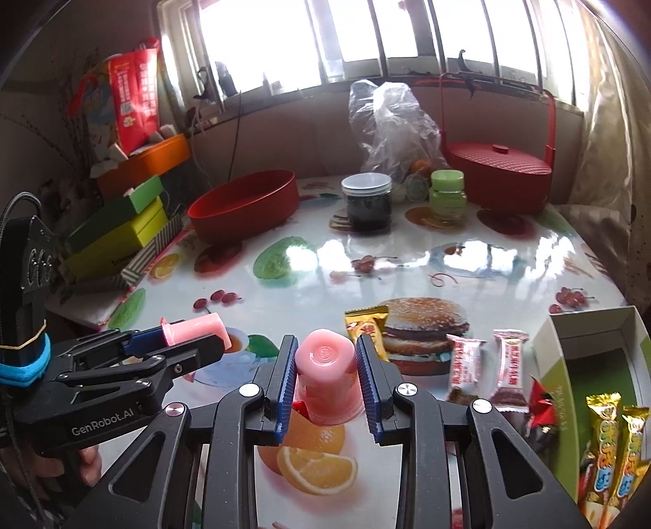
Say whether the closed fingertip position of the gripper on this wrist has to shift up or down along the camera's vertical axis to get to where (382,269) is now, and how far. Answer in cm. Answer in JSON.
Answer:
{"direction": "up", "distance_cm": 4.4}

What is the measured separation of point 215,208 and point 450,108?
1.849 ft

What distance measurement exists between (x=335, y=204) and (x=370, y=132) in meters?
0.151

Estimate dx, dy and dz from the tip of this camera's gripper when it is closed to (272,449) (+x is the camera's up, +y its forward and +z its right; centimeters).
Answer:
(-8.7, 1.6, -3.8)

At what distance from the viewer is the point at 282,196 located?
1.275ft

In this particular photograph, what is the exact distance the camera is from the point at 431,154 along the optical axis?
0.354 m

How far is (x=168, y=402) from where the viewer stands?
0.599 ft

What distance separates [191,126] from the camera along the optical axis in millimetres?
539

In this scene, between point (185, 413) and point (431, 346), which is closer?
point (185, 413)

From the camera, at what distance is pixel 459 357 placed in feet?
0.509

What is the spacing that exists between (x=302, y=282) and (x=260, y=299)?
0.051 meters

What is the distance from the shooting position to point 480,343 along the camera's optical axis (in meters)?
0.159

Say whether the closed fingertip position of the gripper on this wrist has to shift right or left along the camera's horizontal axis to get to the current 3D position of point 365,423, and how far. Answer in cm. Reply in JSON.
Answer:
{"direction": "right", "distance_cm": 2.8}

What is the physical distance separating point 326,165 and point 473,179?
1.150ft

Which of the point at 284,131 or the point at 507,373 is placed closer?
the point at 507,373

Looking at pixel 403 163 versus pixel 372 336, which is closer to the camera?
pixel 372 336

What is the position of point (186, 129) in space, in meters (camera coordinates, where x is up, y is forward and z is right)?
(0.420, 0.541, -0.394)

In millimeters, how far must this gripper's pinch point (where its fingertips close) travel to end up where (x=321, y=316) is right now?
106

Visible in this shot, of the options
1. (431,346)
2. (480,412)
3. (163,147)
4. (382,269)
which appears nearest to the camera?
(480,412)

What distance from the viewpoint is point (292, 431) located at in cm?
15.5

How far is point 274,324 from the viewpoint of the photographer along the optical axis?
0.239m

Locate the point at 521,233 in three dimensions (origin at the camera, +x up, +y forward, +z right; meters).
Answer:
(0.061, 0.270, 0.277)

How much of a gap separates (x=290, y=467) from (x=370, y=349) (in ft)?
0.365

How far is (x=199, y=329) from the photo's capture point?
0.144 meters

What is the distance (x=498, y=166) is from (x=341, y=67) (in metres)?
0.416

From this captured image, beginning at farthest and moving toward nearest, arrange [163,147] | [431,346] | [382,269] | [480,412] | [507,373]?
[163,147], [382,269], [431,346], [507,373], [480,412]

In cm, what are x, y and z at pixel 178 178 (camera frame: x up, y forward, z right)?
(26.8, 56.3, -39.9)
